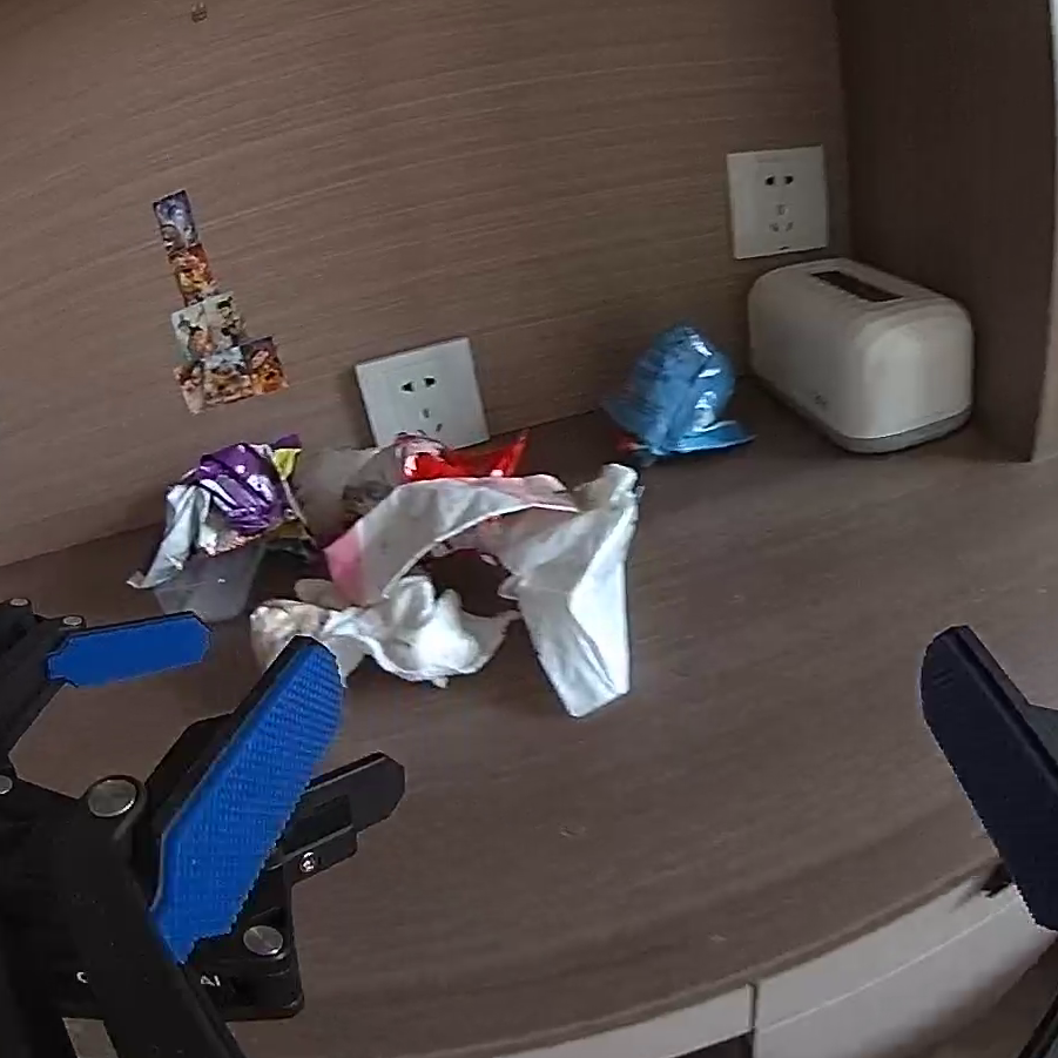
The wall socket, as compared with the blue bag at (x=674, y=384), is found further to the left in the image.
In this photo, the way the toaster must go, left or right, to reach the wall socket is left.
